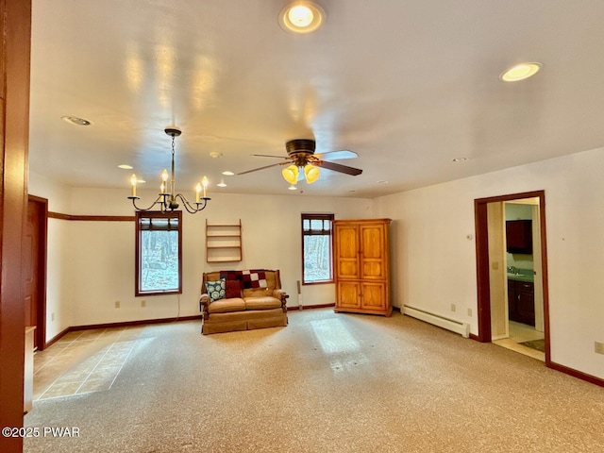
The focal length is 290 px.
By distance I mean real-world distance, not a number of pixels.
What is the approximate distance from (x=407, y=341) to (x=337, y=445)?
2483mm

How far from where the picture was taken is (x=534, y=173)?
11.8 feet

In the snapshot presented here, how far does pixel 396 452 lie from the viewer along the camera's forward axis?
212 centimetres

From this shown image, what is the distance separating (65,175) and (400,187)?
17.3 ft

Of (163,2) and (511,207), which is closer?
(163,2)

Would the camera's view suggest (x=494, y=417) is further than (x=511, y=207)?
No

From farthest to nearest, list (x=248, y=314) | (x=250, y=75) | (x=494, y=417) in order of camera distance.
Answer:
(x=248, y=314), (x=494, y=417), (x=250, y=75)

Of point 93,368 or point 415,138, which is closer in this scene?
point 415,138

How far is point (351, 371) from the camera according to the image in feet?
11.0

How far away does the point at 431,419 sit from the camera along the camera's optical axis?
247 centimetres

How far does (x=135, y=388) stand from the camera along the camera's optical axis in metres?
3.05

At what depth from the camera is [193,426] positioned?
2434 mm

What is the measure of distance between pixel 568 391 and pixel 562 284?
1.11 meters

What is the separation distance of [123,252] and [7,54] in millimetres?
5403

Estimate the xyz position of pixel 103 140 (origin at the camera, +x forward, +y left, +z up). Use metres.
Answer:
(2.64, 1.78, 0.78)

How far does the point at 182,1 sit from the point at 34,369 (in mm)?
4449

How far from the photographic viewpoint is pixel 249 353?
3.92m

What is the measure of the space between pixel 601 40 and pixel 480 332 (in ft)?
13.1

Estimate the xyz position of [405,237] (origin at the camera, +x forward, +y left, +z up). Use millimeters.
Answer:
(5918, -2082, -219)

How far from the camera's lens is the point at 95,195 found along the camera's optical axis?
5.16 m

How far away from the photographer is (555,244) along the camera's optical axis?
3.41 m

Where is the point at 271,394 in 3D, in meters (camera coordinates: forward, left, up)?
(2.89, 0.30, -1.66)

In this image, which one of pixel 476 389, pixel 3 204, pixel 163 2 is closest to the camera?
pixel 3 204
